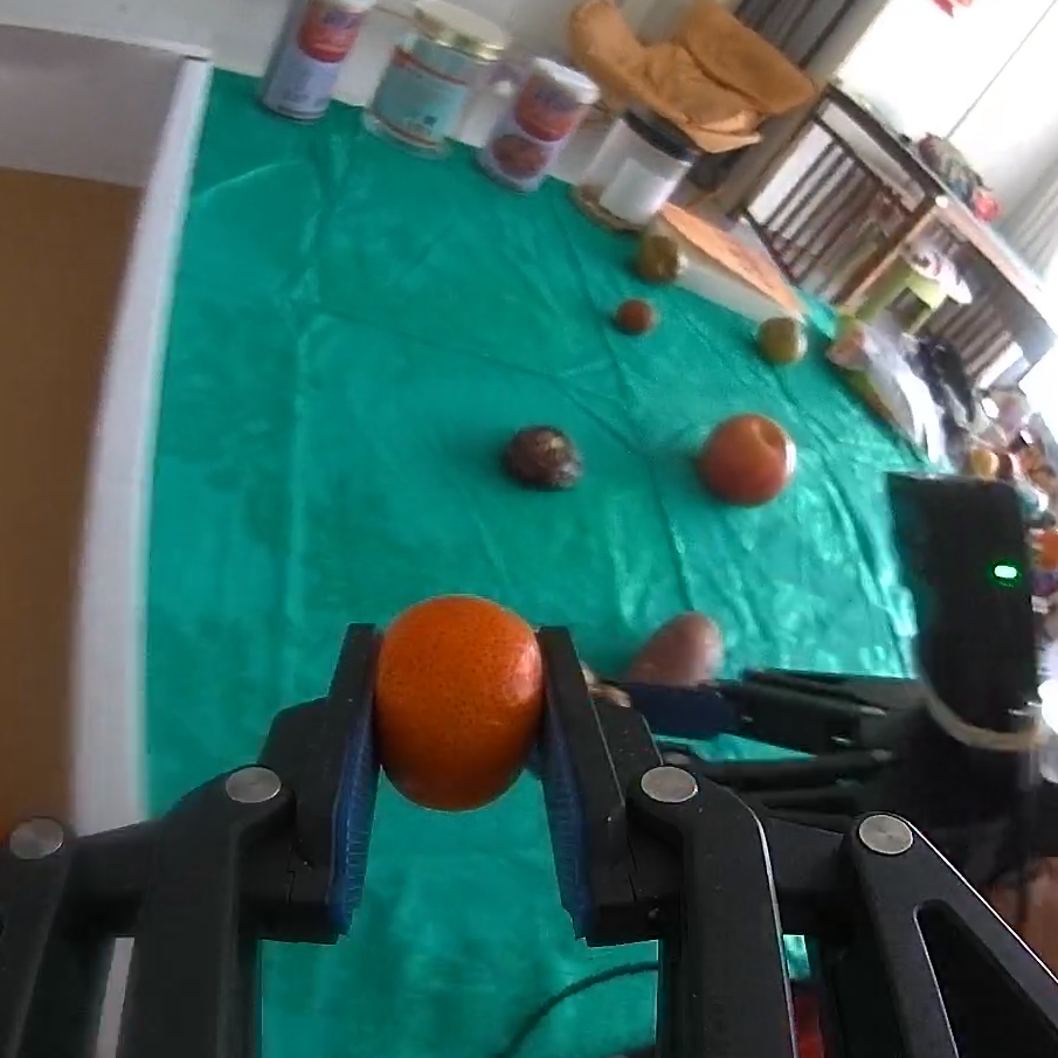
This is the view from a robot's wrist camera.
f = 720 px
If this photo were rotated 90 degrees clockwise, would the small reddish-brown round fruit at (751, 455) end up nearer the bottom or top?
Answer: bottom
If claim one is that the small reddish-brown round fruit at (751, 455) is narrower than the large round orange-red fruit at (458, 666) and claim two is that the small reddish-brown round fruit at (751, 455) is wider than the large round orange-red fruit at (458, 666), which is accurate, claim two or claim one?
Answer: claim two
From the camera's view, which of right or left makes the statement 'the large round orange-red fruit at (458, 666) lies to the ___ of the small reddish-brown round fruit at (751, 455)' true?
Answer: left
Which of the small reddish-brown round fruit at (751, 455) or the large round orange-red fruit at (458, 666) survives longer if the picture is cropped upward from its bottom?
Answer: the small reddish-brown round fruit
A list sorted from nearest to farthest from the camera puts the dark wrinkled fruit at (536, 455) before the large round orange-red fruit at (458, 666). Is that order wrong or correct?
Answer: wrong
Centered and lined up on top of the large round orange-red fruit at (458, 666), would the small reddish-brown round fruit at (751, 455) extend past both ends of it?
Answer: yes
